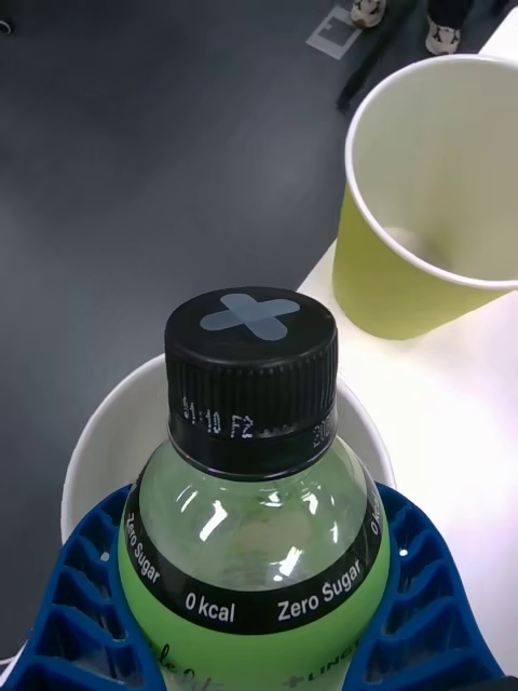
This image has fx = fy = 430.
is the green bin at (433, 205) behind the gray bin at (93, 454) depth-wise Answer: Yep.
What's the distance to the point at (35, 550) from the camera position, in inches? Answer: 46.0 inches.
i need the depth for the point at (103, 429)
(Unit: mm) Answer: 283 millimeters.
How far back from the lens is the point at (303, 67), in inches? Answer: 63.5 inches.
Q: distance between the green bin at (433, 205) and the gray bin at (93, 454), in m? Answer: 0.454 meters.
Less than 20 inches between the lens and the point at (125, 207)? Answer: Nope.
